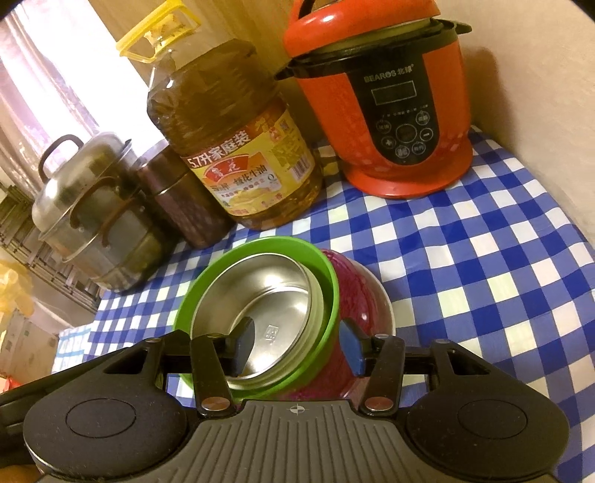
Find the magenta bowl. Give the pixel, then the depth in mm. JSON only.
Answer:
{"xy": [364, 290], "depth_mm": 228}

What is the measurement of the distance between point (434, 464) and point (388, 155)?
0.30m

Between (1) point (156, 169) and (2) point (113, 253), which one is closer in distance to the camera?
(1) point (156, 169)

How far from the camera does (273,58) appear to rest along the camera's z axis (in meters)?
0.37

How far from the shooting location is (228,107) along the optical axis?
28.4cm

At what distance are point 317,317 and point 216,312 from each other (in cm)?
11.2

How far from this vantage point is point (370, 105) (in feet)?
0.80

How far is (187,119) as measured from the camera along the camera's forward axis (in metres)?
0.28

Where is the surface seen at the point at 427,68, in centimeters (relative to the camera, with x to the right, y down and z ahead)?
(12.5, -18.1, 20.1)

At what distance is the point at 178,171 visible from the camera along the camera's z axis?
15.65 inches

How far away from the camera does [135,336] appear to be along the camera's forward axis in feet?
1.38

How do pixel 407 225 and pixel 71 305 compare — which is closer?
pixel 407 225

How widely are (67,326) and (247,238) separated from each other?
80.38 inches

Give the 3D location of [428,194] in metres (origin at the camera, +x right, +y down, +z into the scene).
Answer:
(0.170, -0.080, 0.325)

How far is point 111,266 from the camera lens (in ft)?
1.49

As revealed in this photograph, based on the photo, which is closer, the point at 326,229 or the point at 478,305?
the point at 478,305

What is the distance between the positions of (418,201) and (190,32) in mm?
369

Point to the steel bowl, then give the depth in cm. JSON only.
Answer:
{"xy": [260, 297], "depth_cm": 26.8}

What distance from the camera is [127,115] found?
114.0cm
